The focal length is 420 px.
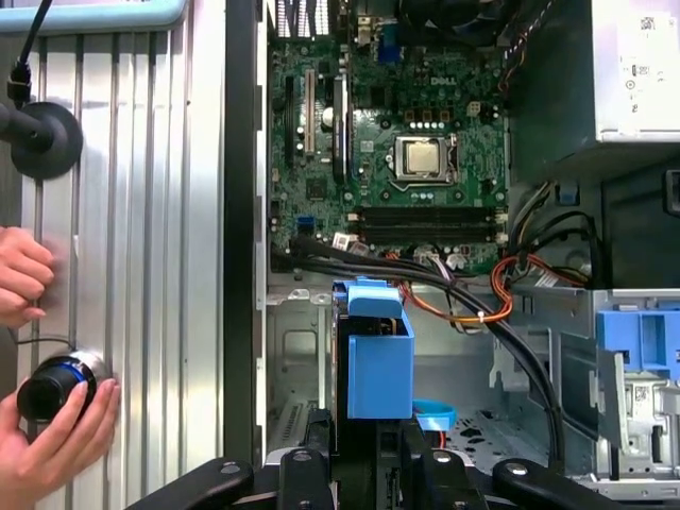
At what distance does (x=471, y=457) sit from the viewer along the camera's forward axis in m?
0.343

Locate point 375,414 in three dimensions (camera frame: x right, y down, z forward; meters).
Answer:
(0.010, 0.046, 0.124)

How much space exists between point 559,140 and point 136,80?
42.7 centimetres

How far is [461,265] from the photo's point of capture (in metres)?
0.421

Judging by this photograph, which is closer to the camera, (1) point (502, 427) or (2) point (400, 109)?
(1) point (502, 427)

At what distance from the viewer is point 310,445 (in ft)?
0.397

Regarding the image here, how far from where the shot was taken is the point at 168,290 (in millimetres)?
444

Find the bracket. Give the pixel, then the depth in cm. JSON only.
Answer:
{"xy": [379, 362], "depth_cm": 12.5}

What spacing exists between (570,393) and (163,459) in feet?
1.309

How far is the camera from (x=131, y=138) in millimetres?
449

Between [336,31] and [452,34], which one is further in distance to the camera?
[336,31]

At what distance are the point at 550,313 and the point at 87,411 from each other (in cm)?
43.7

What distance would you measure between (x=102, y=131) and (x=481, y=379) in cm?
48.6

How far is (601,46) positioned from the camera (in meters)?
0.297

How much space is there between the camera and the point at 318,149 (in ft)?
1.415

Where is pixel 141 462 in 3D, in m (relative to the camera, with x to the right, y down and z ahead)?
(-0.210, 0.214, 0.439)

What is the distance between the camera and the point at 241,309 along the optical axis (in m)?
0.271

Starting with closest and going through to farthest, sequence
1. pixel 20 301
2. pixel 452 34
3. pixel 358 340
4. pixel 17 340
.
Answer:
pixel 358 340 → pixel 452 34 → pixel 20 301 → pixel 17 340
